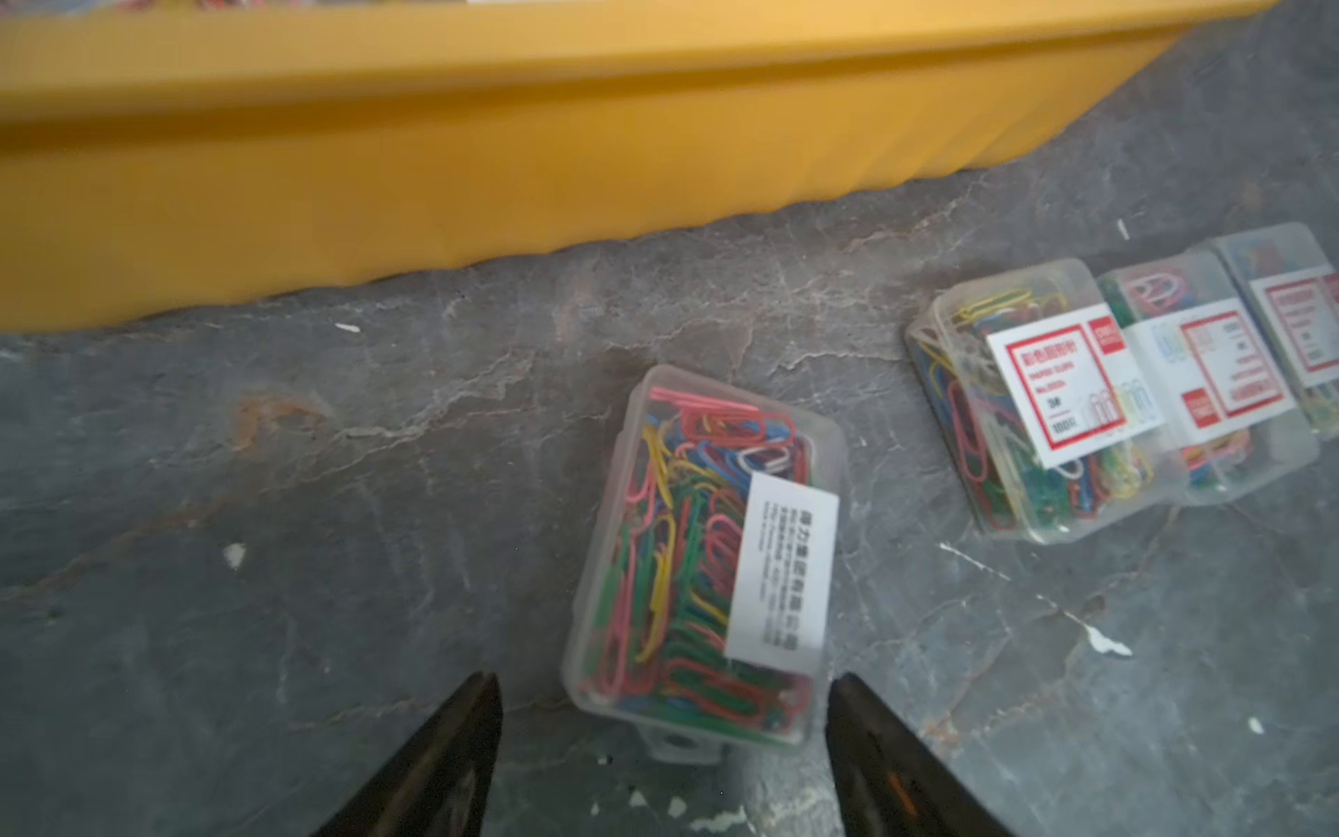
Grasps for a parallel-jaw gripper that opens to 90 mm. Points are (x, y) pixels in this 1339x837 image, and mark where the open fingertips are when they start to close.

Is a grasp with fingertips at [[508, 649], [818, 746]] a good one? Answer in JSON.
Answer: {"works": true}

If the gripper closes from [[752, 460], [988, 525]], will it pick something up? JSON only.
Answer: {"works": false, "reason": "finger_hits_object"}

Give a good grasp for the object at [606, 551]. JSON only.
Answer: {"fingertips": [[557, 503], [833, 577]]}

